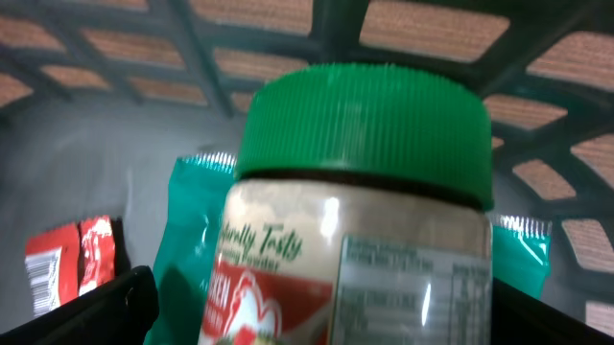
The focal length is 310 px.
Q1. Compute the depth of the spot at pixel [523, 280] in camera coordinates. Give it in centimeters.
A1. 10 centimeters

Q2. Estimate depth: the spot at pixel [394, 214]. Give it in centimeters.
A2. 6 centimeters

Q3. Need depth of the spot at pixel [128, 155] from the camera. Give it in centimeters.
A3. 13 centimeters

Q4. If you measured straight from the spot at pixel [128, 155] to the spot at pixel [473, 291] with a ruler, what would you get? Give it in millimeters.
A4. 130 millimeters

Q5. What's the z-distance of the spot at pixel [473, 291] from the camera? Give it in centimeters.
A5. 6 centimeters

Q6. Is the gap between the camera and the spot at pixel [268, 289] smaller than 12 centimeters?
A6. yes

